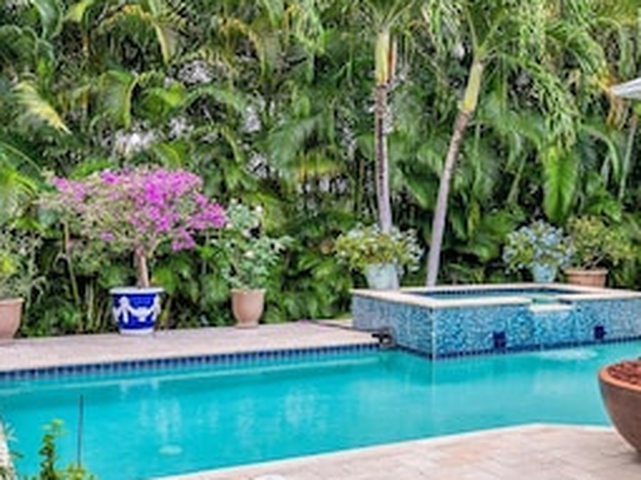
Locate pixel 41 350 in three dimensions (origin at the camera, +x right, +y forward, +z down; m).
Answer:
(-2.68, 9.85, 1.07)

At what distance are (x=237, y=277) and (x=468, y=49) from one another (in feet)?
14.3

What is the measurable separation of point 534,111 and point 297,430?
7366mm

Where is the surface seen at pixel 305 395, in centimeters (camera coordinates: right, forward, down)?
(-11, 832, 135)

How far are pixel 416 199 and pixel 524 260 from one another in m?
1.74

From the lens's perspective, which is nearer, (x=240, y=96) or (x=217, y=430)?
(x=217, y=430)

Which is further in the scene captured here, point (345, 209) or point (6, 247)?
point (345, 209)

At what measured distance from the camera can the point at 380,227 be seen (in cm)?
1218

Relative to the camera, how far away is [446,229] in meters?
13.5

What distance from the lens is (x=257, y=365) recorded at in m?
9.69

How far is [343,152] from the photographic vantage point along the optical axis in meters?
12.6

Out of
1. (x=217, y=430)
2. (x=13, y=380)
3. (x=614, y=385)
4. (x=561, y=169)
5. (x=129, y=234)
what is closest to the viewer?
(x=614, y=385)

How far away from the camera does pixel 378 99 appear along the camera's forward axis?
39.6 feet

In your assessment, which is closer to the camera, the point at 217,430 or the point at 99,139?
the point at 217,430

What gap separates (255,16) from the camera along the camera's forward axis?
39.4ft

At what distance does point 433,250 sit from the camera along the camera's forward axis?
12505mm

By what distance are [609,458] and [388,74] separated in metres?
7.32

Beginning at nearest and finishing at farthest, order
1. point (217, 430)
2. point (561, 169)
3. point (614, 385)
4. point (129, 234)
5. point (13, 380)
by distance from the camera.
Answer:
point (614, 385) → point (217, 430) → point (13, 380) → point (129, 234) → point (561, 169)

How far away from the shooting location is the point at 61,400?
8.32m

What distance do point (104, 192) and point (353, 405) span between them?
393 centimetres

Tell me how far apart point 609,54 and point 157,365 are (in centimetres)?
857

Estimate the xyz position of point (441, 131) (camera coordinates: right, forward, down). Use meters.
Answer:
(1.65, 12.69, -1.48)

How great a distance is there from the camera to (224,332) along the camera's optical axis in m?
11.0
